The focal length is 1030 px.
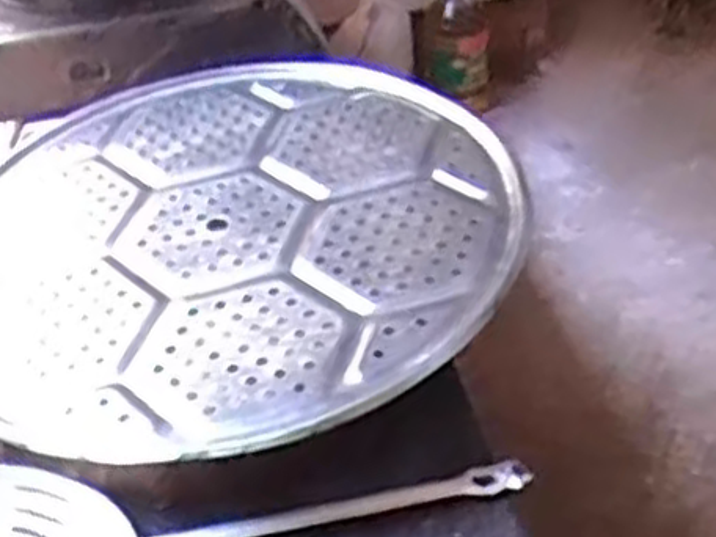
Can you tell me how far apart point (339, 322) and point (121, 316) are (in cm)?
14.7

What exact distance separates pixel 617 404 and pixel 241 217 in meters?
1.078

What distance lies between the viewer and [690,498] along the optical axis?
60.58 inches

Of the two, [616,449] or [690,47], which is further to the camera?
[690,47]

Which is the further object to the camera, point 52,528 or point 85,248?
point 85,248

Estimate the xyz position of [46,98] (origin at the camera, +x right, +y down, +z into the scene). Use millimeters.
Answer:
(-303, -166, 995)

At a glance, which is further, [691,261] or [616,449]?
[691,261]

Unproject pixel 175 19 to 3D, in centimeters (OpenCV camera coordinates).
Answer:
(-18.4, -25.0, 103.6)

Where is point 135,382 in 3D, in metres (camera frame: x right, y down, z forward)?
(-0.136, 0.070, 0.627)

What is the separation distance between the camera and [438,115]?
2.650 ft

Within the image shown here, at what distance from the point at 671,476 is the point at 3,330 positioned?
118.1 centimetres

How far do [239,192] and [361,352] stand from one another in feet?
0.645

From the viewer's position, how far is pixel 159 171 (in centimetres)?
79.7

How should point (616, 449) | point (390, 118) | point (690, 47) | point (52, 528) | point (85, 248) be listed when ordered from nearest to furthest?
1. point (52, 528)
2. point (85, 248)
3. point (390, 118)
4. point (616, 449)
5. point (690, 47)

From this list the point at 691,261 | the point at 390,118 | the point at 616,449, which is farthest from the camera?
the point at 691,261

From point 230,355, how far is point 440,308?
13.4cm

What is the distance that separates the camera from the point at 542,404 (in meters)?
1.639

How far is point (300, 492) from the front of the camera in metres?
0.668

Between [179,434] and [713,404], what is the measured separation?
4.183 ft

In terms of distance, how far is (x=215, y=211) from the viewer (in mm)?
749

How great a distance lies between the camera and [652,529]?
148.8 cm

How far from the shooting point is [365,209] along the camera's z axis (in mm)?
730

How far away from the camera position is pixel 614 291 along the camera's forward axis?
6.203 feet
